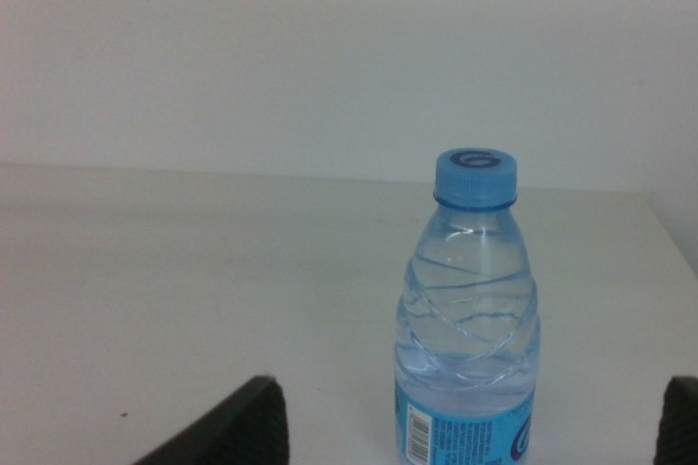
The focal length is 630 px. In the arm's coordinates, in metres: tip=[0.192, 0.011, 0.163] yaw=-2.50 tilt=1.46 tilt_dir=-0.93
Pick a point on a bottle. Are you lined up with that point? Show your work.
Bottle: pixel (466, 342)
Spot straight below the gripper: below the picture
Gap right in the picture ≈ 0.005 m
Gap up in the picture ≈ 0.110 m
Picture right, in the arm's axes = (cos(yaw), sin(yaw)) = (cos(-2.50), sin(-2.50)) = (-0.801, -0.598)
Picture up, in the arm's axes = (-sin(yaw), cos(yaw)) = (0.598, -0.801)
Move = gap right * picture right + gap up * picture up = 0.005 * (-0.801, -0.598) + 0.110 * (0.598, -0.801) = (0.062, -0.091) m
Target = tip + move = (0.192, 0.011) + (0.062, -0.091) = (0.254, -0.080) m
Length of the move = sqrt(0.062^2 + (-0.091)^2) = 0.110 m
Lined up (within 0.02 m)? 0.110 >= 0.02, so no
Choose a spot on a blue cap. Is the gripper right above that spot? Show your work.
Blue cap: pixel (476, 174)
Spot straight below the gripper: below the picture
Gap right in the picture ≈ 0.005 m
Gap up in the picture ≈ 0.125 m
Picture right, in the arm's axes = (cos(yaw), sin(yaw)) = (cos(-2.50), sin(-2.50)) = (-0.801, -0.598)
Picture up, in the arm's axes = (-sin(yaw), cos(yaw)) = (0.598, -0.801)
Move = gap right * picture right + gap up * picture up = 0.005 * (-0.801, -0.598) + 0.125 * (0.598, -0.801) = (0.071, -0.103) m
Target = tip + move = (0.192, 0.011) + (0.071, -0.103) = (0.263, -0.092) m
Length of the move = sqrt(0.071^2 + (-0.103)^2) = 0.125 m
Lined up (within 0.02 m)? 0.125 >= 0.02, so no
